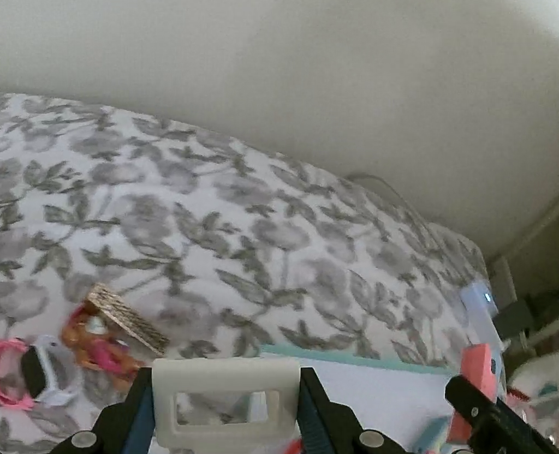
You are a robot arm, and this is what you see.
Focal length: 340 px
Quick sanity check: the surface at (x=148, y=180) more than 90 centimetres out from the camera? No
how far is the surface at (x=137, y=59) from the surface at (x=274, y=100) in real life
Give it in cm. 21.2
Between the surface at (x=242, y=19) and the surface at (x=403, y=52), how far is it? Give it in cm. 22.0
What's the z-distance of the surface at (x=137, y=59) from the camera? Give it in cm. 43.0
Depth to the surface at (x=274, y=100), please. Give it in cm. 47.4
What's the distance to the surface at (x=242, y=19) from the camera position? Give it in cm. 39.6
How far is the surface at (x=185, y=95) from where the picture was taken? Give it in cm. 47.0
